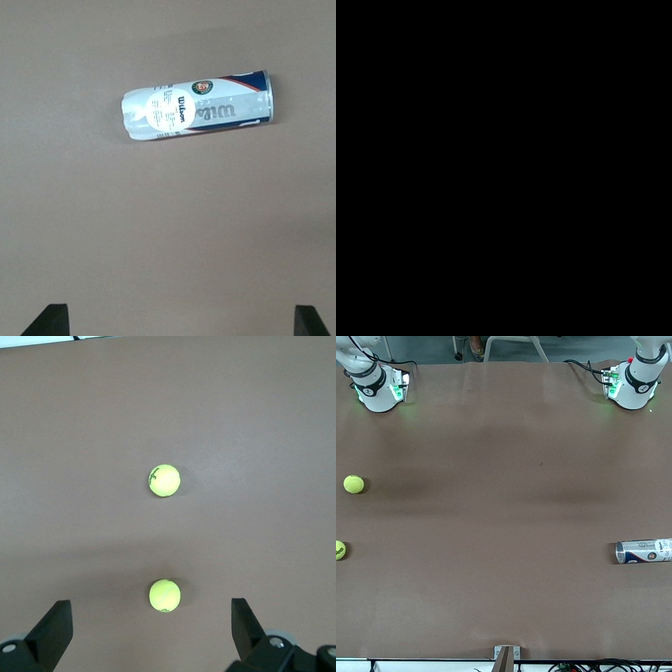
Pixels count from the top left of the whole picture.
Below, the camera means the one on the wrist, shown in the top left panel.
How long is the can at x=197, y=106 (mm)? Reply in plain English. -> In the real world, the longest dimension of the can at x=197, y=106 is about 209 millimetres.
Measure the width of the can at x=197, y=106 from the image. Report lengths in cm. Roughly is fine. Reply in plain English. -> Edge to edge, the can at x=197, y=106 spans 7 centimetres.
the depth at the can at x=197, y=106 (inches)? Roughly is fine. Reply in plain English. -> Along the camera's viewing axis, the can at x=197, y=106 is 21 inches out.
